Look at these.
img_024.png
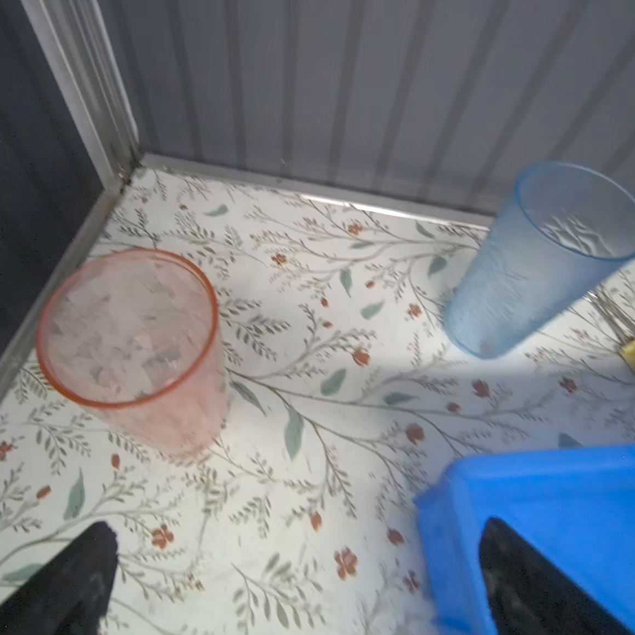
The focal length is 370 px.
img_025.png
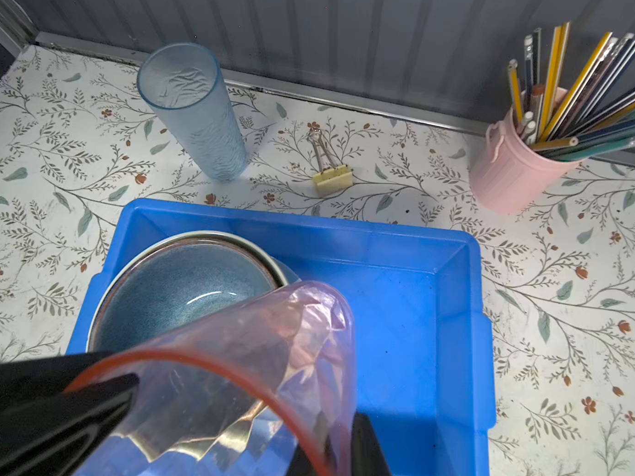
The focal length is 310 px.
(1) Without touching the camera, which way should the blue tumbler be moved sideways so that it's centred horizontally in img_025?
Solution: Right.
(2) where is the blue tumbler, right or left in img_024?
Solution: Right.
